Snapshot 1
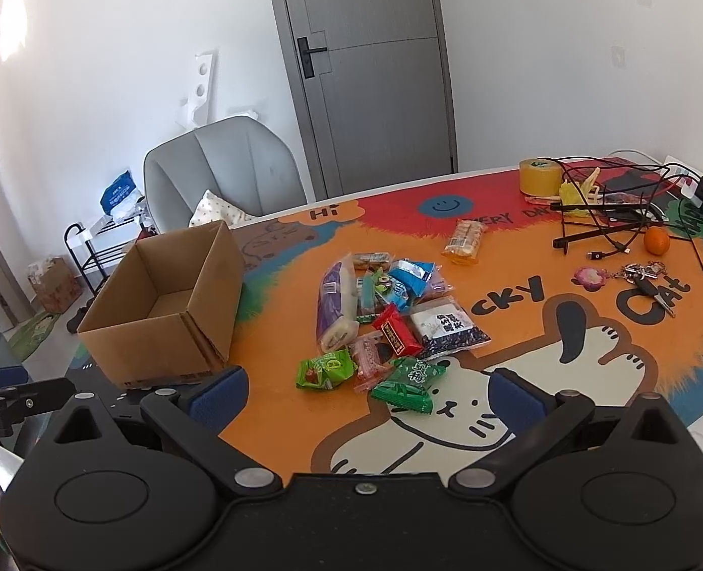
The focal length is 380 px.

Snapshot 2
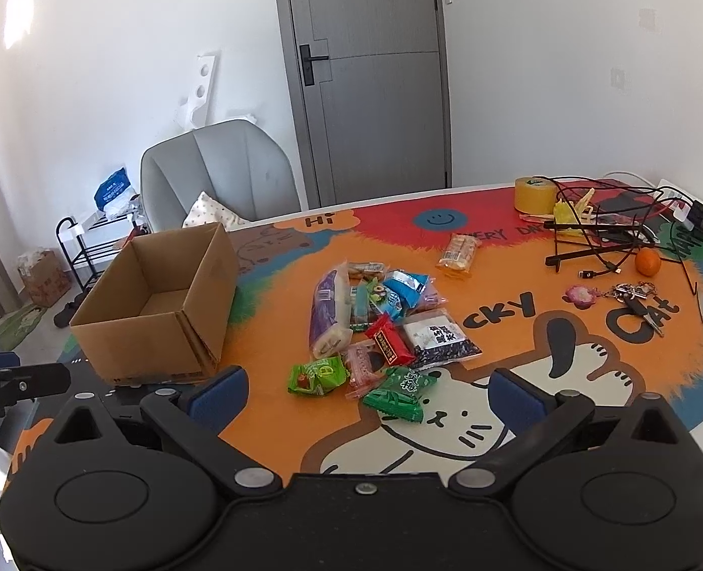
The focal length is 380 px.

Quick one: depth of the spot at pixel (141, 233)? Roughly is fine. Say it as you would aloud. One hundred ninety-four centimetres
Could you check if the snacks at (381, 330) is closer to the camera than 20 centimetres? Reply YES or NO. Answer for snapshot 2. NO
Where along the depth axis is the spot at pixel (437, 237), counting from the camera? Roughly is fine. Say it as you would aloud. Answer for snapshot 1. Fifty-five centimetres
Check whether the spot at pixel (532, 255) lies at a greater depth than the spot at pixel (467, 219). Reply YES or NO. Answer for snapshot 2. NO
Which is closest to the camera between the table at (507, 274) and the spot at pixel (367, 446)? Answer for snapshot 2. The spot at pixel (367, 446)
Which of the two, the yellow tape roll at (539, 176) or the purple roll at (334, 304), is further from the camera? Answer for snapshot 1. The yellow tape roll
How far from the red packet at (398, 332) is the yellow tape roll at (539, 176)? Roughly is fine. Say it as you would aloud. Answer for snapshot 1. Forty-two centimetres
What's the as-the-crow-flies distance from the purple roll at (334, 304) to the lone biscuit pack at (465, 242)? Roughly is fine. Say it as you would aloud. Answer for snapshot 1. Twenty centimetres
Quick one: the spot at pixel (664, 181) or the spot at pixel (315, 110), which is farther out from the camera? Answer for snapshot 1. The spot at pixel (315, 110)
